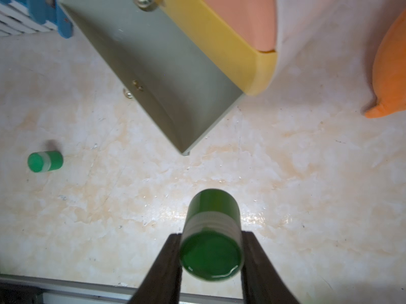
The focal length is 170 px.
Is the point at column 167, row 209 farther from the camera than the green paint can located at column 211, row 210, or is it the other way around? point at column 167, row 209
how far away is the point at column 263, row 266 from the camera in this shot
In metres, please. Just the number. 0.069
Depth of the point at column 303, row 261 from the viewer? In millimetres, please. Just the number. 257
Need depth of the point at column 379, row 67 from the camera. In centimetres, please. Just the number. 19.6
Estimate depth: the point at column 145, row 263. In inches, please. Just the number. 12.2
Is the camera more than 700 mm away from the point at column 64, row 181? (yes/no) no
